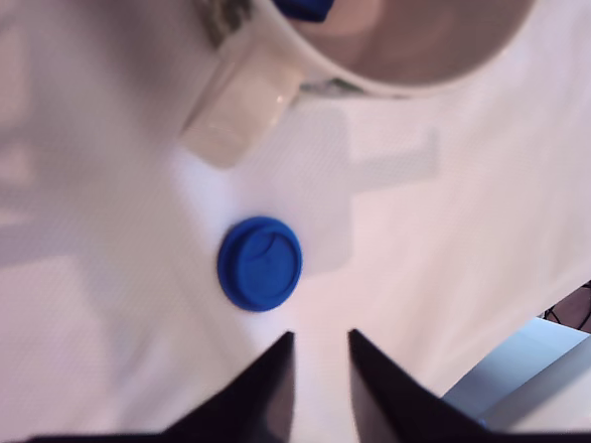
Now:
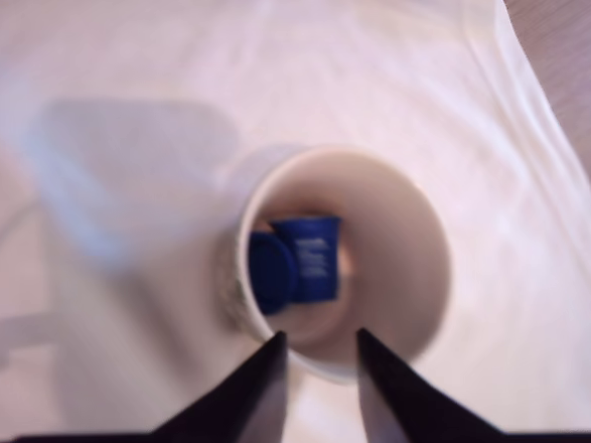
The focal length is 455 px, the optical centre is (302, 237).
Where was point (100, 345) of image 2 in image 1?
[33, 60]
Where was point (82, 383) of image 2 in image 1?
[11, 104]
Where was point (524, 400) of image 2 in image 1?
[528, 219]
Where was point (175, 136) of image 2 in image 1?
out of view
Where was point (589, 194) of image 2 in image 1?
out of view
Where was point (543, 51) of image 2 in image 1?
out of view
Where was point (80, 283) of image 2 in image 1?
out of view
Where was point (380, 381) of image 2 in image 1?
on the gripper
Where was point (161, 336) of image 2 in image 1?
[115, 65]
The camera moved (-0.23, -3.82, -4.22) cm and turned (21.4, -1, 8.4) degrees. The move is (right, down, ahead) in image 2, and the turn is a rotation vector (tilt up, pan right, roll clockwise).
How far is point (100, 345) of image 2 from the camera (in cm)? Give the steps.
Match in image 1: (33, 60)
Lens distortion: small
With the camera's turn undone = (33, 60) rotated by (-21.4, 1, -8.4) degrees = (48, 276)
Disparity in y = 276 - 345 = -69 px
Pixels from centre = 276 - 237 = 39 px
Depth = (focal length * move down - pixels from centre * move ahead) / disparity = (455 * (-3.82) - 39 * (-4.22)) / (-69) = (-1738.1 - (-164.58)) / (-69) = -1573.52 / (-69) = 22.8 cm
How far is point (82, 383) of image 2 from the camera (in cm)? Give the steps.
Match in image 1: (11, 104)
Lens distortion: small
With the camera's turn undone = (11, 104) rotated by (-21.4, 1, -8.4) degrees = (24, 319)
Disparity in y = 319 - 383 = -64 px
Pixels from centre = 319 - 237 = 82 px
Depth = (focal length * move down - pixels from centre * move ahead) / disparity = (455 * (-3.82) - 82 * (-4.22)) / (-64) = (-1738.1 - (-346.04)) / (-64) = -1392.06 / (-64) = 21.8 cm
